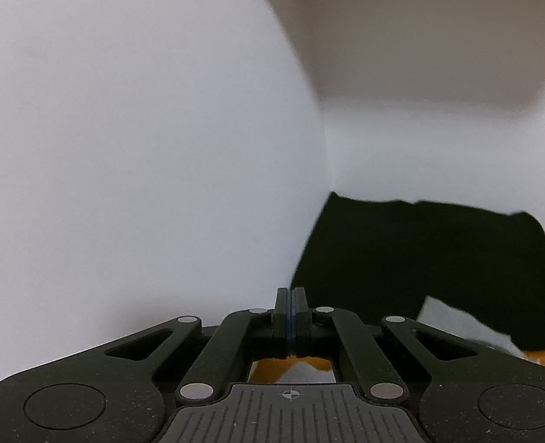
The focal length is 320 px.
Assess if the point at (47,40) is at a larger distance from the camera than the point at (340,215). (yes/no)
No
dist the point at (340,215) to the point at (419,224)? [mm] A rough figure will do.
135
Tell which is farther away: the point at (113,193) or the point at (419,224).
point at (419,224)
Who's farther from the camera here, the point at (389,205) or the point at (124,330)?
point at (389,205)
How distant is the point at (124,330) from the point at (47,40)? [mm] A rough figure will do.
209
